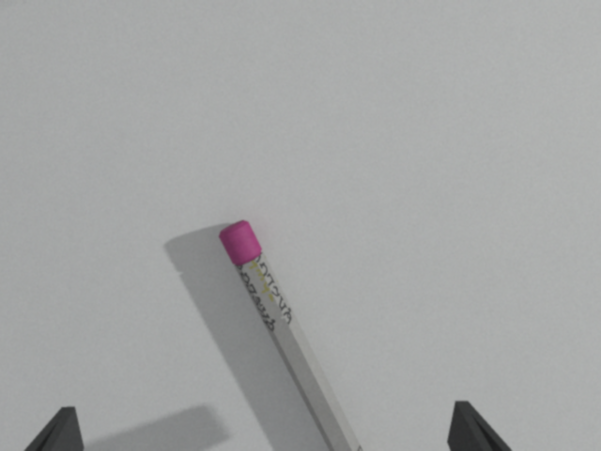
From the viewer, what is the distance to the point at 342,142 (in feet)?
0.462

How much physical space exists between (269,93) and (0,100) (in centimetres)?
8.0

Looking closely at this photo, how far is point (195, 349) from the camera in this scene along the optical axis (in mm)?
152

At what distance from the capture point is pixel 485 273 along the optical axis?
150mm

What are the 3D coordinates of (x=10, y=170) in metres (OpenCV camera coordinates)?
(-0.088, -0.017, 0.139)

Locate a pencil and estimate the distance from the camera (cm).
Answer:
(287,335), 14.2 cm

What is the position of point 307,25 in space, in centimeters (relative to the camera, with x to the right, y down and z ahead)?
(0.2, -5.7, 13.4)

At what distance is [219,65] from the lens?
5.33 inches

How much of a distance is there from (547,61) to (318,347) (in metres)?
0.109

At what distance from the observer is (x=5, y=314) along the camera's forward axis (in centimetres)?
14.8

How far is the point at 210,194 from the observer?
142mm

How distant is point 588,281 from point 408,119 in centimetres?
7.6

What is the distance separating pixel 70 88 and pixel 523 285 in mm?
150

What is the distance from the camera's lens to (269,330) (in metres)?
0.144

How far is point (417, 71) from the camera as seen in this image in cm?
13.8
